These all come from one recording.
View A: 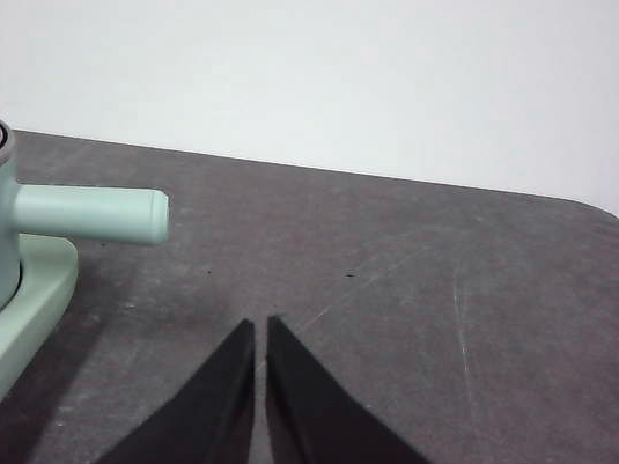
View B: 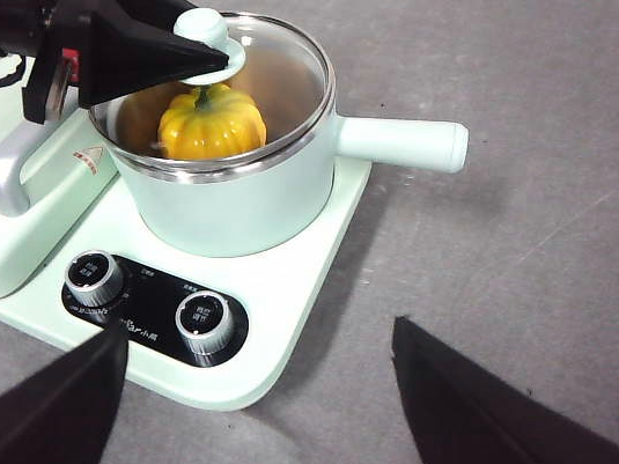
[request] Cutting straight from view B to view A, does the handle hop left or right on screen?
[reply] left
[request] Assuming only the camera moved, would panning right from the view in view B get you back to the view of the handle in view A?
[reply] yes
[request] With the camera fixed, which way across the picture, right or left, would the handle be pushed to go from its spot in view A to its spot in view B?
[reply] right
